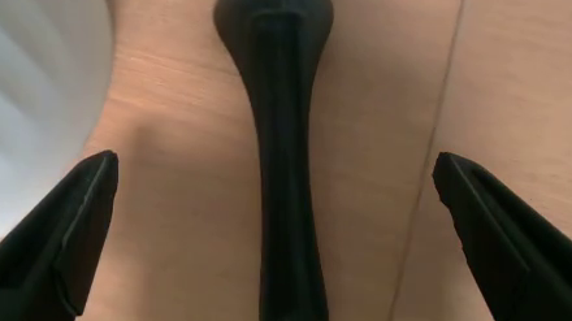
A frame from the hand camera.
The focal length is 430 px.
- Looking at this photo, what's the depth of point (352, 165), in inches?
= 6.4
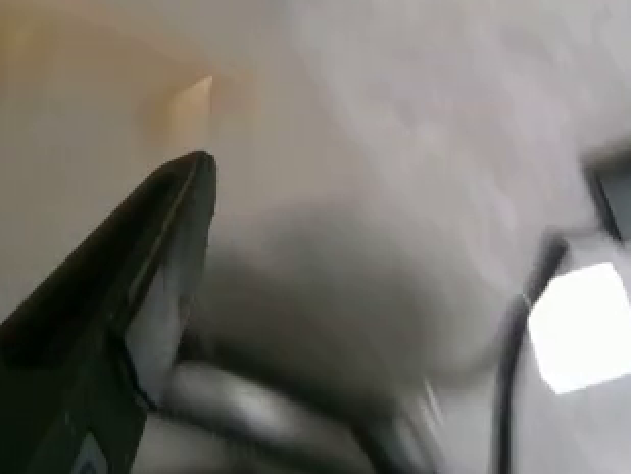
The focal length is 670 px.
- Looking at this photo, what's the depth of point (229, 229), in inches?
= 32.3
